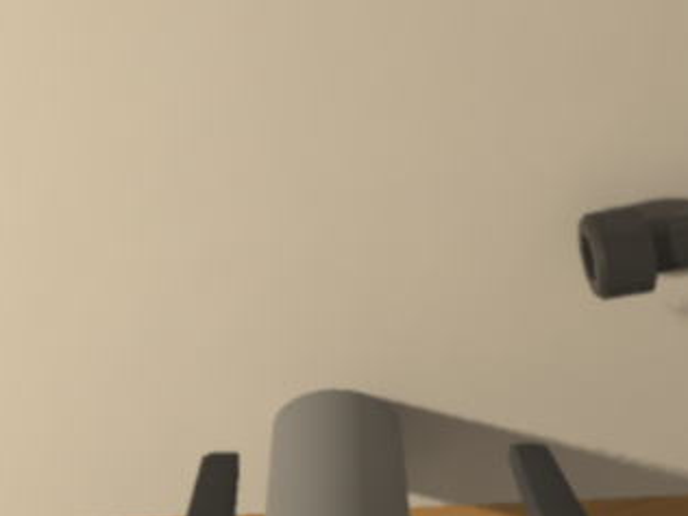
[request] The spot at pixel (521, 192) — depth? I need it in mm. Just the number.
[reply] 151
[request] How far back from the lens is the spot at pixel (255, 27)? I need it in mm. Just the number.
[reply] 127
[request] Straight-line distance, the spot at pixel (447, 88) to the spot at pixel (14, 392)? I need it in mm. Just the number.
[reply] 144
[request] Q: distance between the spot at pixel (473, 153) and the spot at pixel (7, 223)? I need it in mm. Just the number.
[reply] 104
